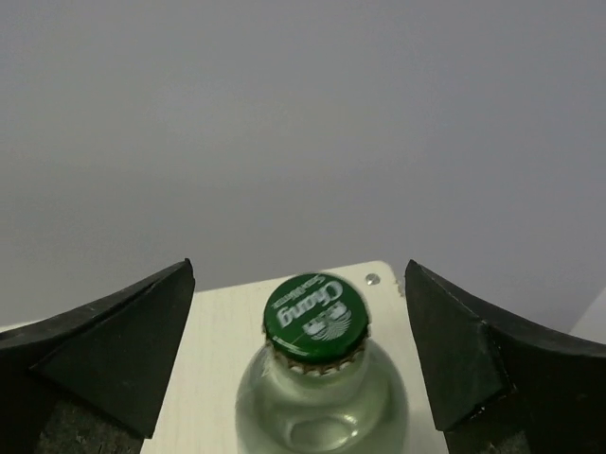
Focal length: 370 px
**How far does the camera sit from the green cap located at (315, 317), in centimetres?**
It's roughly 9.4 centimetres from the lens.

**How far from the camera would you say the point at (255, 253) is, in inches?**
16.8 inches, roughly.

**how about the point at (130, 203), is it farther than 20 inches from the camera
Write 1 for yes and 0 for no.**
0

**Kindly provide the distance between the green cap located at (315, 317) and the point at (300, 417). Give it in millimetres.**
Roughly 35 millimetres.

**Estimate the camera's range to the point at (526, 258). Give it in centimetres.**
47.1 centimetres from the camera.

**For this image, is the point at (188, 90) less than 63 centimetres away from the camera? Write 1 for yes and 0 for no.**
1

